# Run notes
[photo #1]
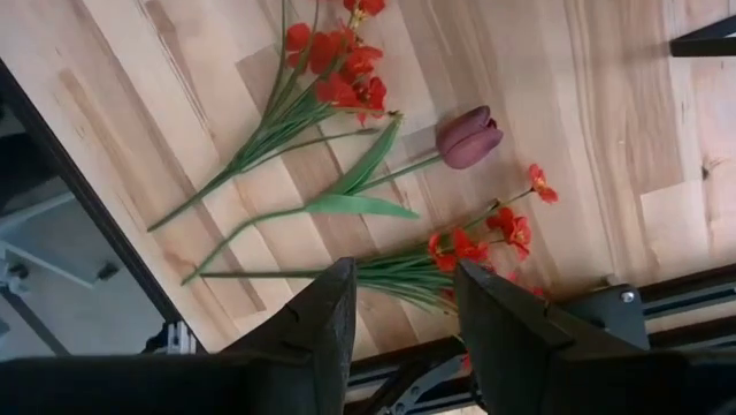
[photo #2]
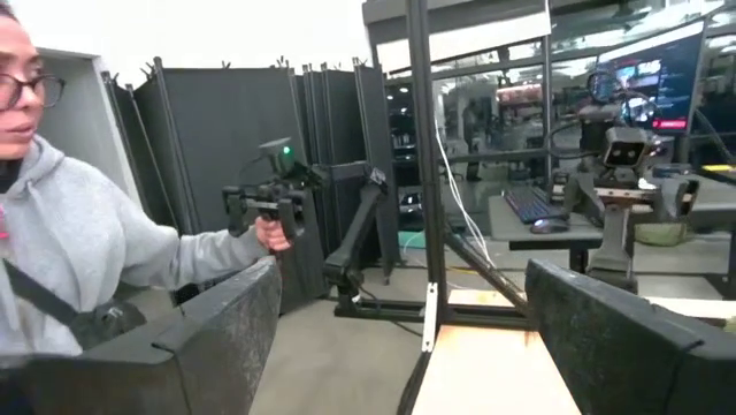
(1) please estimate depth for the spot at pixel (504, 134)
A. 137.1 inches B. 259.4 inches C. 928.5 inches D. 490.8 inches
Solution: A.
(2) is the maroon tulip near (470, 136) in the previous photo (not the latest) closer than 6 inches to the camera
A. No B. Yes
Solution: A.
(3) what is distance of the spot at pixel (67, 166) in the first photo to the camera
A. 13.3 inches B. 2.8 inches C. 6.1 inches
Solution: A.
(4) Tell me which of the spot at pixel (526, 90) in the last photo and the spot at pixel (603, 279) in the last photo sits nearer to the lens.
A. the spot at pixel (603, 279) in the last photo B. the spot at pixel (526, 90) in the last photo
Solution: A.
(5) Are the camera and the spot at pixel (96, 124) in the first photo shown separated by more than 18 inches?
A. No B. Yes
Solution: A.
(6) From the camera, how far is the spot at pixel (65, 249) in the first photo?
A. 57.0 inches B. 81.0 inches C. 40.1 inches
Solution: A.
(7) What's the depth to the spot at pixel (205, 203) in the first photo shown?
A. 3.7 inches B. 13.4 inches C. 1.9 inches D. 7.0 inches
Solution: B.
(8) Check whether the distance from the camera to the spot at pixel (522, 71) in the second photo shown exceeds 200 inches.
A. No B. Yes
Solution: A.
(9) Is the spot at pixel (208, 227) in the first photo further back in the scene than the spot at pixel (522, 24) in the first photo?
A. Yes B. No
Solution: A.
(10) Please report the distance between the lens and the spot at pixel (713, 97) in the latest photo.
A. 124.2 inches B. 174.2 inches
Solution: A.
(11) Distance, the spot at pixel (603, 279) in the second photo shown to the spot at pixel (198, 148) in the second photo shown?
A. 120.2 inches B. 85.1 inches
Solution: B.
